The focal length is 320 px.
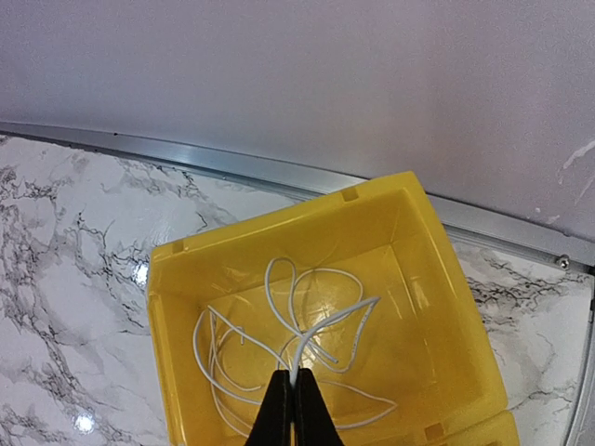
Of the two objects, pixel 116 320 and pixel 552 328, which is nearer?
pixel 552 328

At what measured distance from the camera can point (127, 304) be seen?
9.23 inches

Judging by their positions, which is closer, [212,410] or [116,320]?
[212,410]

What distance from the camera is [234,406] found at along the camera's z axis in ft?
0.61

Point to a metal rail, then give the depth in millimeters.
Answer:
(280,172), 257 millimeters

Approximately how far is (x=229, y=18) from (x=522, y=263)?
0.803ft

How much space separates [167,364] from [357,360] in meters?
0.12

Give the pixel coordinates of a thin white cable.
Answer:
[268,282]

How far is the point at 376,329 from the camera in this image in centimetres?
19.0

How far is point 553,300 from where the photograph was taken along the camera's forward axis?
170 millimetres

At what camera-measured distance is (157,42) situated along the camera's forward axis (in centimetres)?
17.5

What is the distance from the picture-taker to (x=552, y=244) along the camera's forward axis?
201mm

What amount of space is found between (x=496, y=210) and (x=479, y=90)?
12.7cm

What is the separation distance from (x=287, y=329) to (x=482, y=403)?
129mm

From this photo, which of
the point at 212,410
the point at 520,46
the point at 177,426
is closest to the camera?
the point at 520,46

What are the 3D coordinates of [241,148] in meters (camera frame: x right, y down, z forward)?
(-0.042, -0.063, 0.273)

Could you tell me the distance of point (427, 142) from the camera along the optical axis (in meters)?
0.18

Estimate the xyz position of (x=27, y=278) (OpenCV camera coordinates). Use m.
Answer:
(-0.293, 0.064, 0.271)

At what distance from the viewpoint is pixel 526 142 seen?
14.3cm
